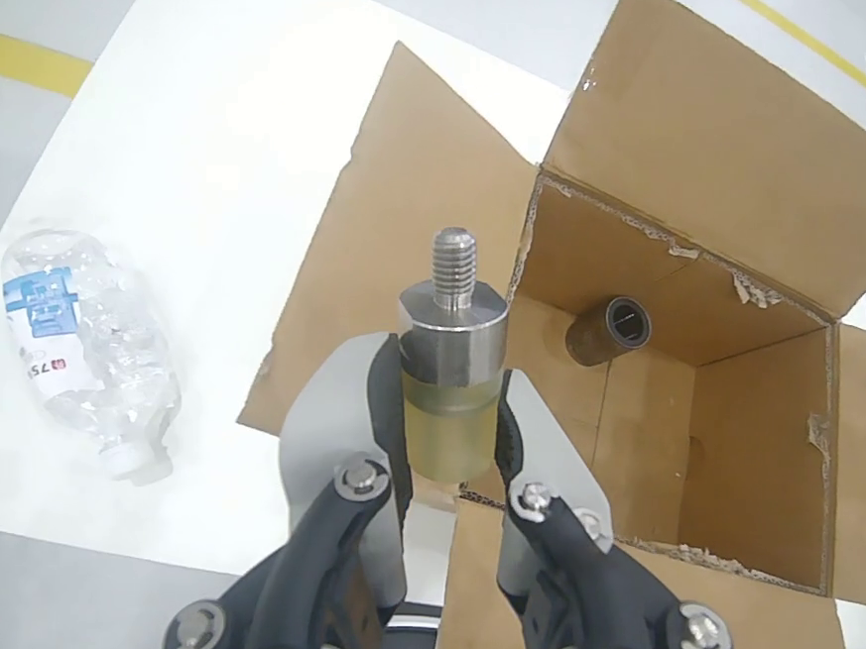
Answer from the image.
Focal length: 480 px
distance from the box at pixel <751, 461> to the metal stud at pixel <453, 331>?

Around 426 millimetres

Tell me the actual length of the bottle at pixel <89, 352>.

Around 193 millimetres

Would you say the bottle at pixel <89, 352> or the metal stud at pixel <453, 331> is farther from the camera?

The bottle

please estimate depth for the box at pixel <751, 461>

Around 432 millimetres

